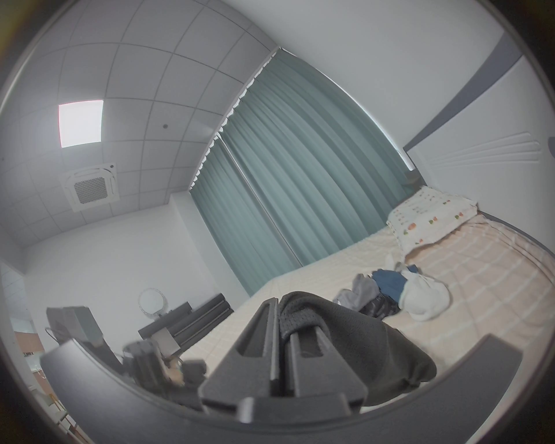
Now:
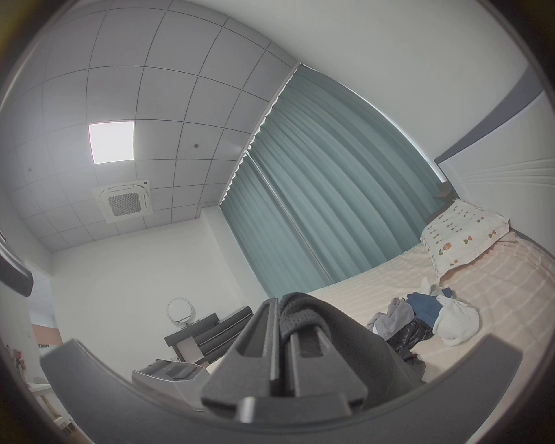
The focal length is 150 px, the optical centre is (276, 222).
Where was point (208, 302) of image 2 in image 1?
[180, 291]
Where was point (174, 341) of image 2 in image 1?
[148, 333]
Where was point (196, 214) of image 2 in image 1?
[165, 200]
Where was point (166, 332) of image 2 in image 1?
[140, 324]
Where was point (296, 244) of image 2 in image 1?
[266, 229]
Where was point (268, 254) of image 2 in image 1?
[238, 240]
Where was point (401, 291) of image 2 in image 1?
[367, 270]
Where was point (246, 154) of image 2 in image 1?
[218, 137]
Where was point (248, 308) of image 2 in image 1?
[221, 295]
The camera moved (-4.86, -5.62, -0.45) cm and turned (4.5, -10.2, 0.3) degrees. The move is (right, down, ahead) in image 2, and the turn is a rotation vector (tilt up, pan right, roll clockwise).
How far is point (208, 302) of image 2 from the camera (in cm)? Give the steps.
In image 1: (180, 291)
Lens distortion: too large to triangulate
Depth ≈ 265.1 cm
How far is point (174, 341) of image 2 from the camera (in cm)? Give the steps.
In image 1: (148, 333)
Lens distortion: too large to triangulate
Depth ≈ 170.2 cm
